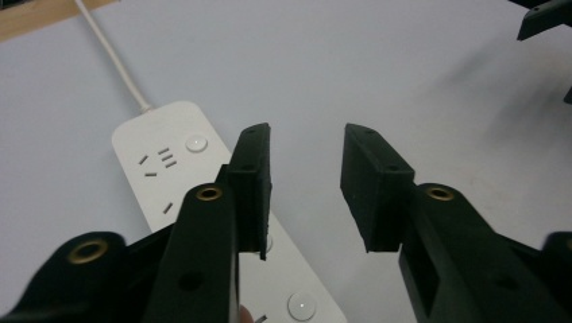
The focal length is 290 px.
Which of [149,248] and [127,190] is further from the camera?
[127,190]

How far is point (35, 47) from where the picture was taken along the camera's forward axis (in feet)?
0.982

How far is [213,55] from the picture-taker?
30.9cm

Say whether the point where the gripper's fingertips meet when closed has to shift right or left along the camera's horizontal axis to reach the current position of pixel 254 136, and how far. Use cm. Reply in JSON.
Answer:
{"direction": "left", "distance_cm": 2.1}

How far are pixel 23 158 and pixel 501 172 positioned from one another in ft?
1.287

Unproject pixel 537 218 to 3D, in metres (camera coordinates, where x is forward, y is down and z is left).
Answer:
(0.226, 0.044, -0.196)

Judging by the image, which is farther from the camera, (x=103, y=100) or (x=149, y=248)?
(x=103, y=100)

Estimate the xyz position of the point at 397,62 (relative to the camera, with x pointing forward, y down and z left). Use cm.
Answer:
(32.0, -10.9, -12.2)

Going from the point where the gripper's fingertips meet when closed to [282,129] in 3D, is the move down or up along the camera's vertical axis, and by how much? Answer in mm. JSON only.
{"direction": "up", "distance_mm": 30}

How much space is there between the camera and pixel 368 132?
102 millimetres

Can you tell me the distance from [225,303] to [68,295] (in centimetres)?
2.7

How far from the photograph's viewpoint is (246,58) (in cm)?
31.0

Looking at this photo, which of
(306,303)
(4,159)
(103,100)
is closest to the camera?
(306,303)

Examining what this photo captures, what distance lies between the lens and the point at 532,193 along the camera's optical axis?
0.784 feet

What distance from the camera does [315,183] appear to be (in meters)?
0.233

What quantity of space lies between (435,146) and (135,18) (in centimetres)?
35.2

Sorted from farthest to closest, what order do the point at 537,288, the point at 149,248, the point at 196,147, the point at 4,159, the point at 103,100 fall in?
the point at 103,100 → the point at 4,159 → the point at 196,147 → the point at 149,248 → the point at 537,288

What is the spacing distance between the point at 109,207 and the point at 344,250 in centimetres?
17.2

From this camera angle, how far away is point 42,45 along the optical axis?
301 mm

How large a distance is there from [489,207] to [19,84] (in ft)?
1.395

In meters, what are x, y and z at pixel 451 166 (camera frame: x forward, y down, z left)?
(0.249, 0.004, -0.141)

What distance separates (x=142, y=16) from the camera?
0.339 metres

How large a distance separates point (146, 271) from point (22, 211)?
207 millimetres

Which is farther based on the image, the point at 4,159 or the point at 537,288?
the point at 4,159

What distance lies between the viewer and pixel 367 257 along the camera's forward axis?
0.203m

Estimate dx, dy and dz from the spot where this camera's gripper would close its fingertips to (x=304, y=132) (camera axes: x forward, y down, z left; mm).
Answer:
(149, -28, -6)

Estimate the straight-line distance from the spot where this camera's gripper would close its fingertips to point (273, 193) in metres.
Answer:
0.118
